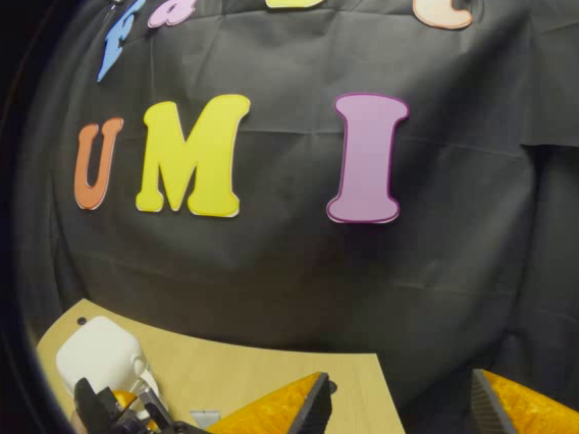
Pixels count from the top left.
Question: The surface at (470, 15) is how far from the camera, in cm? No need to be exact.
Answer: 65

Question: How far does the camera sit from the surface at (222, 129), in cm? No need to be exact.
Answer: 74

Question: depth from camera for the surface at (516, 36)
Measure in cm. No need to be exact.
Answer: 65

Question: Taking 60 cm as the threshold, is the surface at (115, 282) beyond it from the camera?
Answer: yes

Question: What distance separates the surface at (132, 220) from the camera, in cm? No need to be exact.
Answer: 79

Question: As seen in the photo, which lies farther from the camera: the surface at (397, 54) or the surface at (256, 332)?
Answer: surface at (256, 332)

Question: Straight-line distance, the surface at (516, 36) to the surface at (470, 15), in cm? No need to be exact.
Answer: 15

